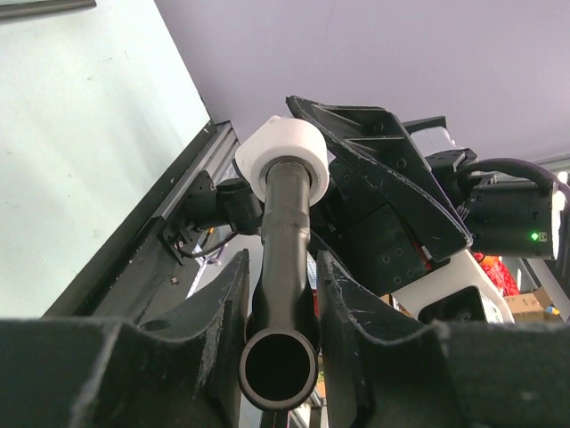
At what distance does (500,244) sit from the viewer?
0.802 ft

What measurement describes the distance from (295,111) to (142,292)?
0.373m

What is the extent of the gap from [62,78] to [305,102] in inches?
14.55

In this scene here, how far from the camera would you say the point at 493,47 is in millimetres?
661

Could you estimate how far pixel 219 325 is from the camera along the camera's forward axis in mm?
74

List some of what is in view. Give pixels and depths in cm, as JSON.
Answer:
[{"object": "white elbow fitting", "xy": [287, 157], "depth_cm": 15.8}, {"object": "faucet", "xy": [285, 267], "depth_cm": 11.8}]

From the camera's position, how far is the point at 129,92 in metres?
0.519

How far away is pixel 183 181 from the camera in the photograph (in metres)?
0.605

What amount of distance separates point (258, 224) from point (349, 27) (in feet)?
1.418

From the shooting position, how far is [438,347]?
0.033 meters

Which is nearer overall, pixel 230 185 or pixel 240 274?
pixel 240 274

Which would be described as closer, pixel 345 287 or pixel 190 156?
pixel 345 287

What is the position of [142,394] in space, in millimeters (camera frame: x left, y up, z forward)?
(17, -21, 41)

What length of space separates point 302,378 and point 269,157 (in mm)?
95

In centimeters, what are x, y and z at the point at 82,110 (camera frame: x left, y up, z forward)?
(25.5, 13.2, 42.8)

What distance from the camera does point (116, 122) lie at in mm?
481

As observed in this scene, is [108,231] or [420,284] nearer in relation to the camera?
[420,284]

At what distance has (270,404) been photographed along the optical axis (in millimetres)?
95
